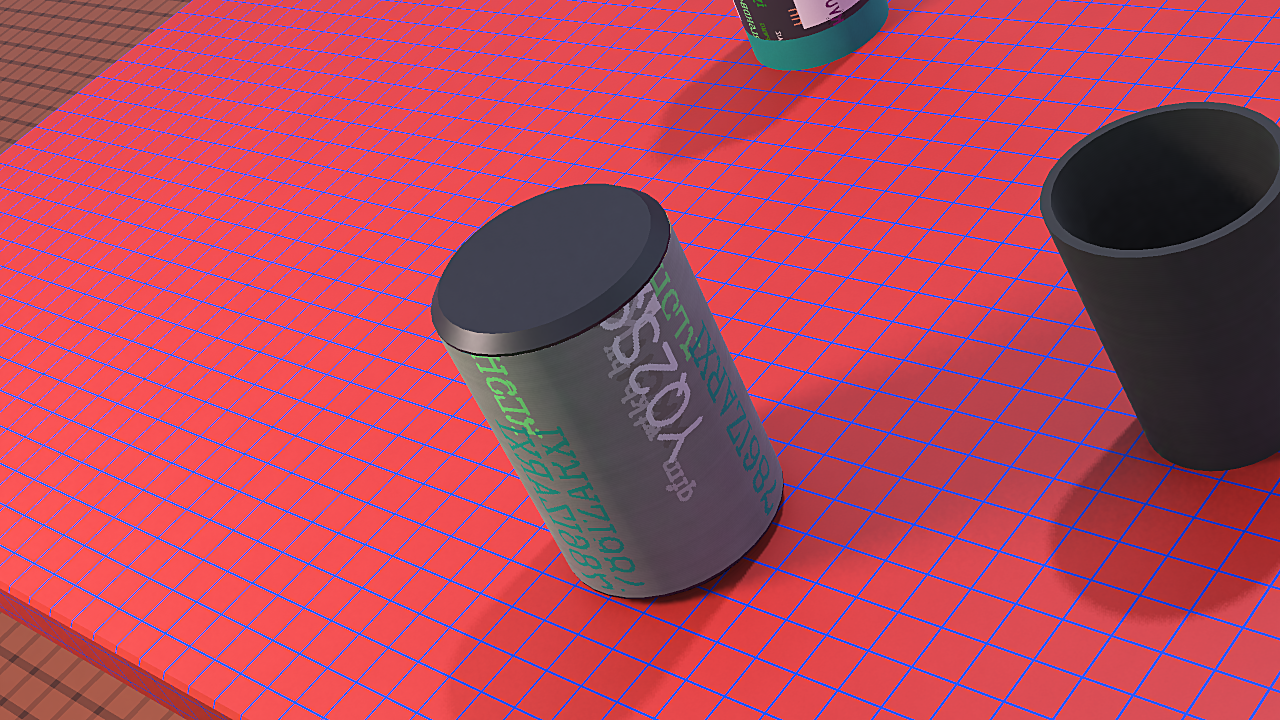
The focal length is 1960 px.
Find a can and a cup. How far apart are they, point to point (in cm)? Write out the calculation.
Can: pixel (610, 389), depth: about 54.4 cm
Cup: pixel (1188, 296), depth: about 50.4 cm
Gap across the image: about 15.1 cm
Depth gap = 54.4 - 50.4 = 4.0 cm
Straight-line distance = sqrt(gap across the image^2 + depth gap^2) = sqrt(15.1^2 + 4.0^2) = 15.6 cm
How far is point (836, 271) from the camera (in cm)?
69.0
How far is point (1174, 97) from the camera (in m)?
0.694
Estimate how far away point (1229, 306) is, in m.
0.508
